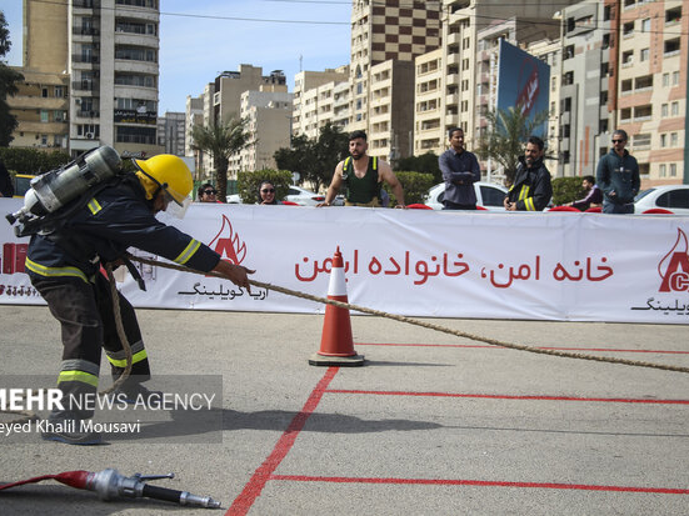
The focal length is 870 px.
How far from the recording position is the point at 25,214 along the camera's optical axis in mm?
5026

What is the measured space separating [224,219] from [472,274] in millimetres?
3165

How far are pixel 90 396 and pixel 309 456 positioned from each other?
129cm

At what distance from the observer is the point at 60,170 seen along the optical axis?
5.03 m

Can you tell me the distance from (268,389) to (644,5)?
70.9 meters

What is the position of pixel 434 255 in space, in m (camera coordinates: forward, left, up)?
(10.76, -1.11, 0.03)

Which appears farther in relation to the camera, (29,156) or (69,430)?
(29,156)

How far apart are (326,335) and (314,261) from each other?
134 inches

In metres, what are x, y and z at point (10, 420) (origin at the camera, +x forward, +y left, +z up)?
(5.27, 2.03, -0.99)

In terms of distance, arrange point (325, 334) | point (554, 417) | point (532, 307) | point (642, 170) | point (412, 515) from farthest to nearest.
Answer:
point (642, 170) → point (532, 307) → point (325, 334) → point (554, 417) → point (412, 515)

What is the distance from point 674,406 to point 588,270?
4.52m

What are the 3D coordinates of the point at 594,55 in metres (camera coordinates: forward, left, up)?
(77.44, -22.21, 17.99)

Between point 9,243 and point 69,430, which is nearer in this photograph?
point 69,430

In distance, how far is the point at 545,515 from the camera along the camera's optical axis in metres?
3.95

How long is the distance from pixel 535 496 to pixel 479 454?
0.72 metres

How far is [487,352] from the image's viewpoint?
8418 mm

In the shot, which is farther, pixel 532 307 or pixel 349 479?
pixel 532 307

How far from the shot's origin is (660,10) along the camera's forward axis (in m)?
67.1

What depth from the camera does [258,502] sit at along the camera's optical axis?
4.01 metres

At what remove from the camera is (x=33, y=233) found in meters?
5.05

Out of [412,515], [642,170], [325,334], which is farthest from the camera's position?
[642,170]

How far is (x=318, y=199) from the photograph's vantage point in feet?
111

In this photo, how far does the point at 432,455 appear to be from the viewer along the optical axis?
191 inches
